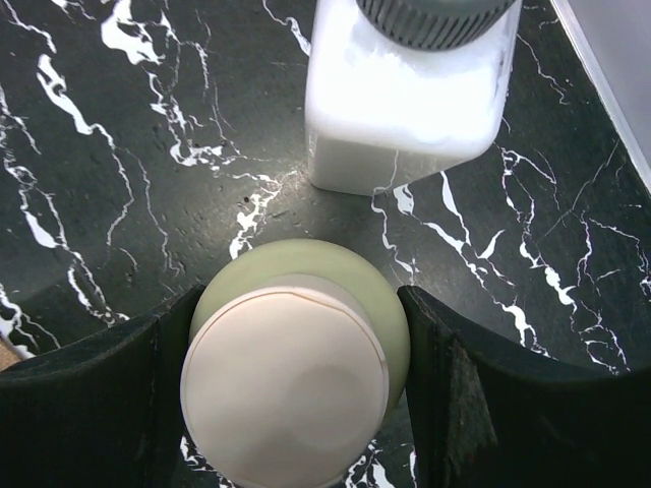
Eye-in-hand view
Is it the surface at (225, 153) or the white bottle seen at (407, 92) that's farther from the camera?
the surface at (225, 153)
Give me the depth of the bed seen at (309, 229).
I don't see any bed in this image.
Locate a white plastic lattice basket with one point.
I can't tell, because I don't see any white plastic lattice basket.
